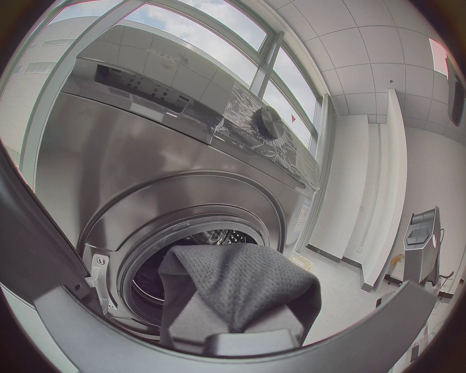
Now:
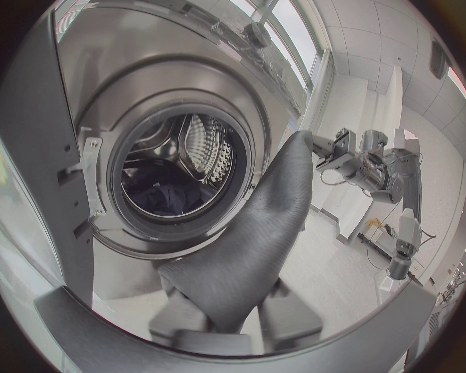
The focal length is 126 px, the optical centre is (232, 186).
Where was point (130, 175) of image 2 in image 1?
hidden
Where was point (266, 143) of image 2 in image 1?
[281, 233]
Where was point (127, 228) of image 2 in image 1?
[137, 319]
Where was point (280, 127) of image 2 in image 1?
[294, 212]
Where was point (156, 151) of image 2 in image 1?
hidden
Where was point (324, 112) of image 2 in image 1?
[332, 157]
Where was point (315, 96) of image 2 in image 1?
[322, 144]
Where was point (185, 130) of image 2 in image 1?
hidden
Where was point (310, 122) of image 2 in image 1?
[320, 171]
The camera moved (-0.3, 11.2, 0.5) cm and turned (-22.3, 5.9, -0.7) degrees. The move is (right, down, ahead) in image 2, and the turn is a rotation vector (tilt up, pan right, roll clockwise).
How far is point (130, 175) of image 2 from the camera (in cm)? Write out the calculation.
Match in image 1: hidden, so can't triangulate
Depth ≈ 40.0 cm
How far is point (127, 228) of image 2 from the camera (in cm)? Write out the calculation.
Match in image 1: (137, 319)
Lens distortion: too large to triangulate
Depth ≈ 19.4 cm
